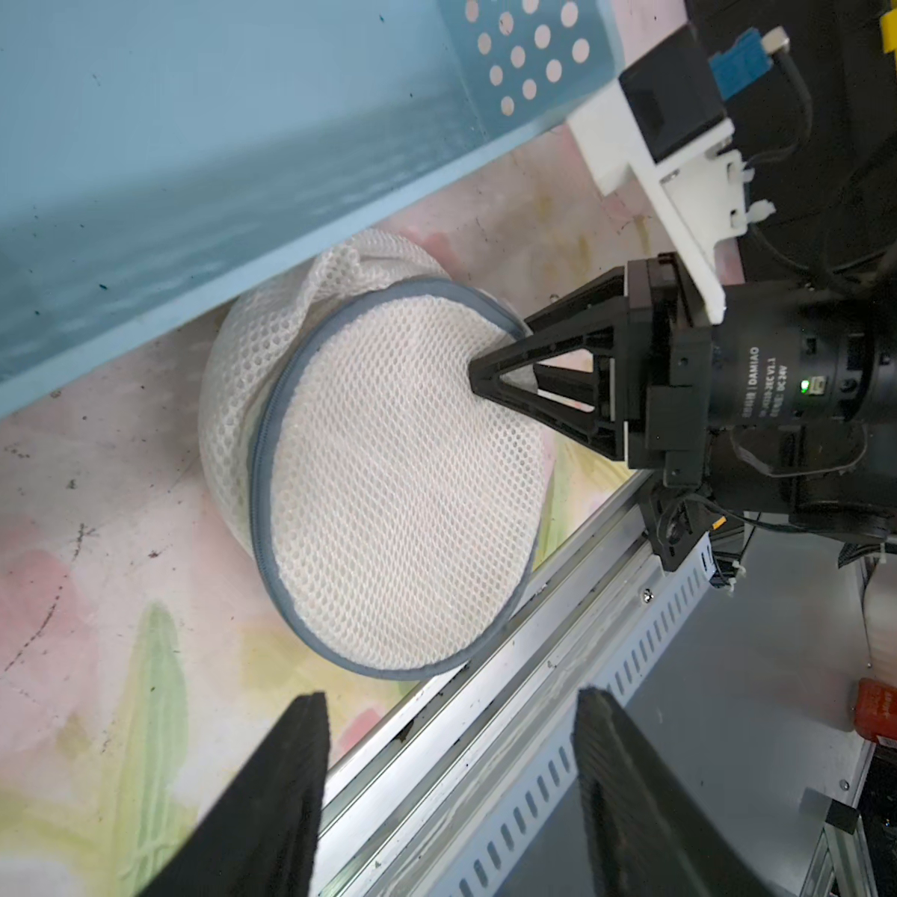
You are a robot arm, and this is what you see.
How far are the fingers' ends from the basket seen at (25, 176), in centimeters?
20.8

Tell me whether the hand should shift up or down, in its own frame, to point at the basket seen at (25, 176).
up

